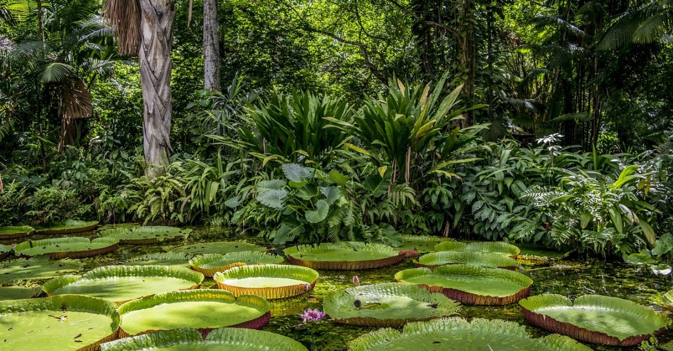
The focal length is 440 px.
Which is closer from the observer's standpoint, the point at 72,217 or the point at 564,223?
the point at 564,223

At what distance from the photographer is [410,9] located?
360 inches

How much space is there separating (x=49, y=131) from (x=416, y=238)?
756 centimetres

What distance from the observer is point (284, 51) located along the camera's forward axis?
10.2m

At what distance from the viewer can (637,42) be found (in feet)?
22.2

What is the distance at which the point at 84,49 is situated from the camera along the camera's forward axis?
29.5 feet

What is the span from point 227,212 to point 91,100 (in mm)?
4755

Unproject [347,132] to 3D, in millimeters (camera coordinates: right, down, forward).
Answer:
(110, -437, 4441)

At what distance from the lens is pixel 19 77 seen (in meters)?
7.67

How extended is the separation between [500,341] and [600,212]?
2.02 metres

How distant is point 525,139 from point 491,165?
6.67m

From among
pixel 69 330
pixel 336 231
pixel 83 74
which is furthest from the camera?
pixel 83 74

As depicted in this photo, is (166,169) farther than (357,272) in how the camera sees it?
Yes

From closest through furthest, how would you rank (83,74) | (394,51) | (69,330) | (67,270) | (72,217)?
(69,330) → (67,270) → (72,217) → (83,74) → (394,51)

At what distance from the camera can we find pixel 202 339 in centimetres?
169

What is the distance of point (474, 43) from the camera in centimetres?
581

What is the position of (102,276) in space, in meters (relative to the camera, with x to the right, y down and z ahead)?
(-1.42, 0.61, 2.64)

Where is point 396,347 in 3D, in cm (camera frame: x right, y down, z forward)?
(22, 62, 158)

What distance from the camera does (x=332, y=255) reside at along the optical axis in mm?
3256

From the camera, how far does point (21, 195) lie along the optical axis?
5363 mm

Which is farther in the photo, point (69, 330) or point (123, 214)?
point (123, 214)

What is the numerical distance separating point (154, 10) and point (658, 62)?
8368 millimetres

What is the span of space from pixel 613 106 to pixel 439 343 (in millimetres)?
8192
